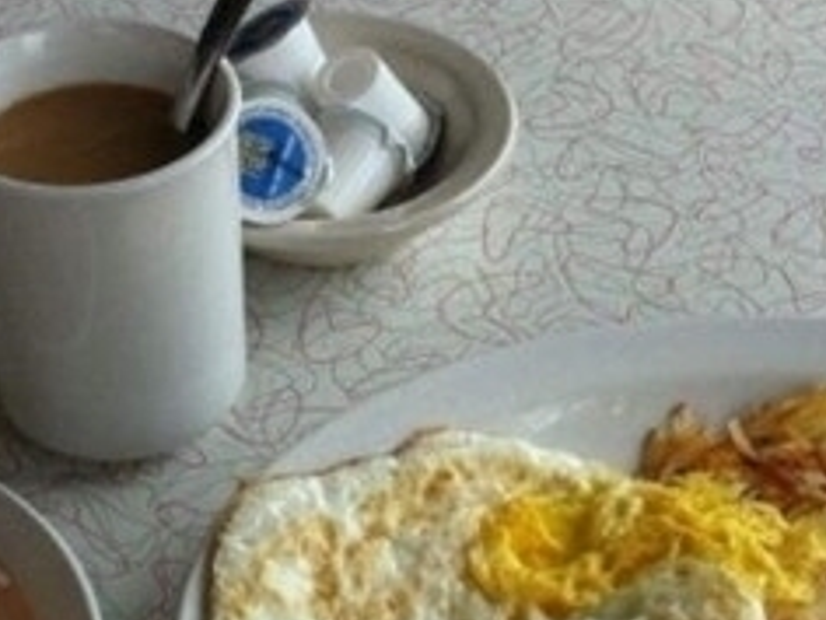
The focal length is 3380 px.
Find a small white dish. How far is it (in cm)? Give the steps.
Position in the image: (446, 166)
Edges: (334, 264), (470, 50)
Apparent span = √((470 - 334)² + (264 - 50)²) = 254 px
Physical span ≈ 7.3 cm
Distance from the camera = focal length · physical span / apparent span = 3380 · 7.3 / 254 = 97.1 cm
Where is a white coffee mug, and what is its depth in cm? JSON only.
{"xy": [75, 253], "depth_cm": 82.9}
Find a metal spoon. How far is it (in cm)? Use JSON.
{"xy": [232, 5], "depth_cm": 84.1}
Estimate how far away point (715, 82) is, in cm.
102.7
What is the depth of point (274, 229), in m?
0.922
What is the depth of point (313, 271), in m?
0.951
